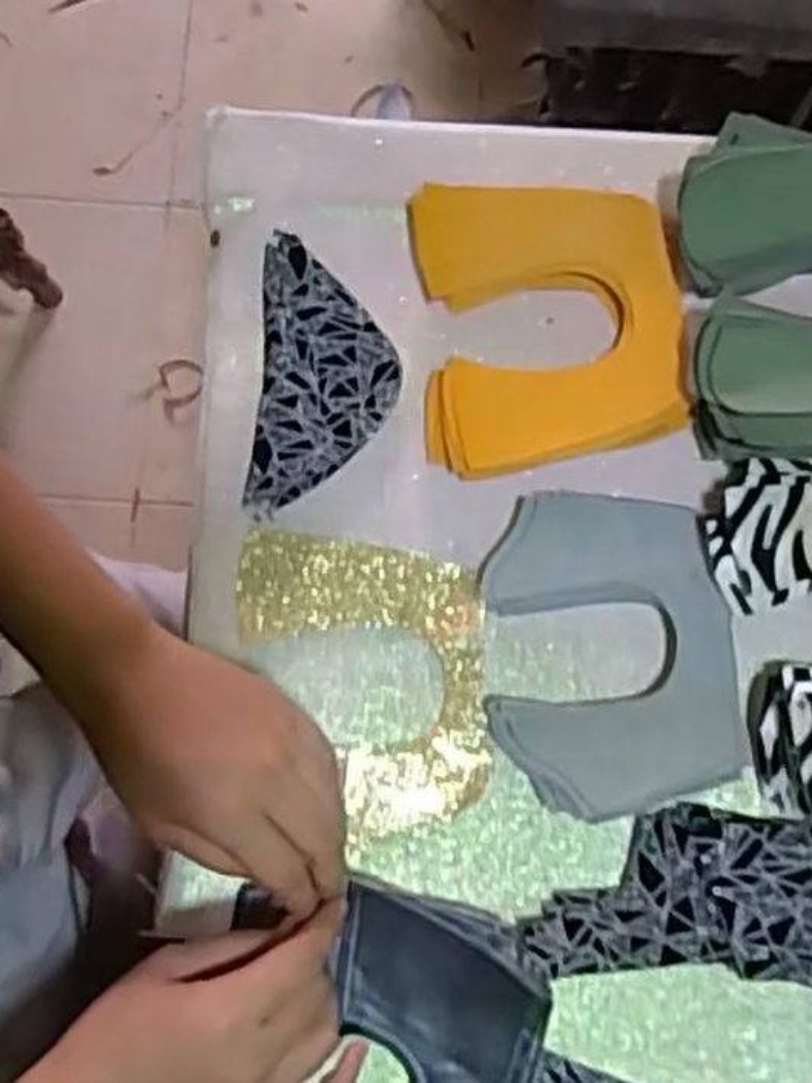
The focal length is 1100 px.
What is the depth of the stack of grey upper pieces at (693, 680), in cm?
54.4
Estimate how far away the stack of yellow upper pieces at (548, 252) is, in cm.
58.8
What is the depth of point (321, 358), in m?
0.571
